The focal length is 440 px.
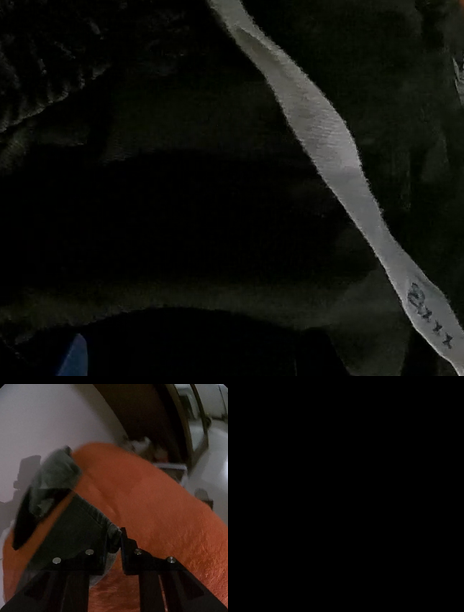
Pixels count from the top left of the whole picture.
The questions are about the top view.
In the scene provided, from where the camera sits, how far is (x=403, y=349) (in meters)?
0.27

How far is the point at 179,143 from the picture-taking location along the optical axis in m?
0.16

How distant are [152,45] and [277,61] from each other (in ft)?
0.16

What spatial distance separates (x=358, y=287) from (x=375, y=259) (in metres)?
0.02

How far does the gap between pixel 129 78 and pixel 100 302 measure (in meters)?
0.08

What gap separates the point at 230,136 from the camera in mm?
175

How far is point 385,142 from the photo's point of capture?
0.816 ft

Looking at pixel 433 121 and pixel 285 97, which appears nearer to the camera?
pixel 285 97

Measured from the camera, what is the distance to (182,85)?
0.534 ft

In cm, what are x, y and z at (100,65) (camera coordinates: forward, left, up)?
(14.0, 4.3, 4.2)

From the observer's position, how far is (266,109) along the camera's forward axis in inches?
7.20

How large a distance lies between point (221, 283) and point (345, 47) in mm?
144

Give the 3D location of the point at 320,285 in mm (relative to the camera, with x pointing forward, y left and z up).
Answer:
(206, -43, -46)

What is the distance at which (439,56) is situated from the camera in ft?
1.00

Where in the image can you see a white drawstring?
(325, 136)

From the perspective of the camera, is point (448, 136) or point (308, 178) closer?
point (308, 178)

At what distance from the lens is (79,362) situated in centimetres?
10.3
